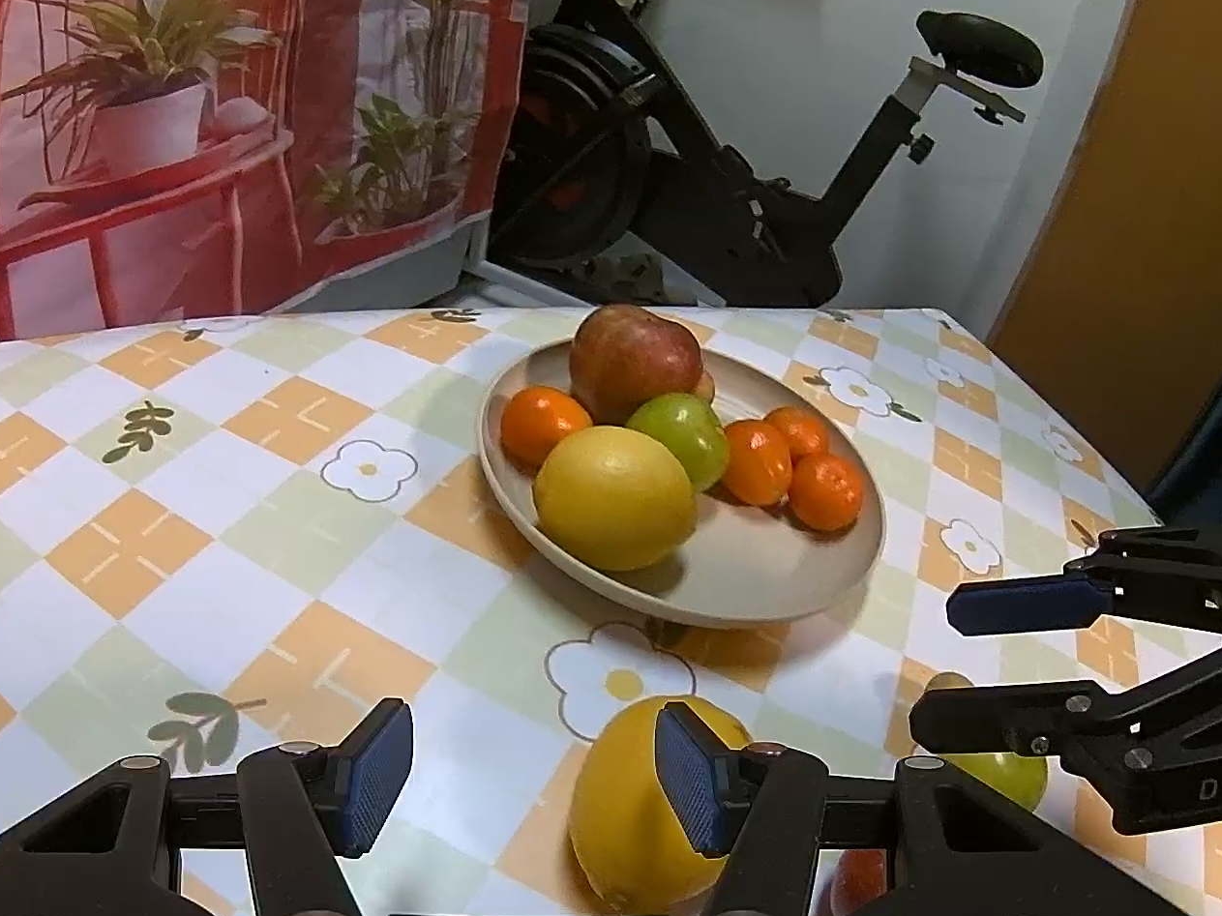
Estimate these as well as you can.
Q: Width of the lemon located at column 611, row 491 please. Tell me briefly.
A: I'd say 2.3 inches.
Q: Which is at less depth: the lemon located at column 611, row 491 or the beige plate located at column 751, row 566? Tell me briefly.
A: The lemon, I think.
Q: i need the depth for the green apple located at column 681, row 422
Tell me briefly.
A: Its depth is about 11.8 inches.
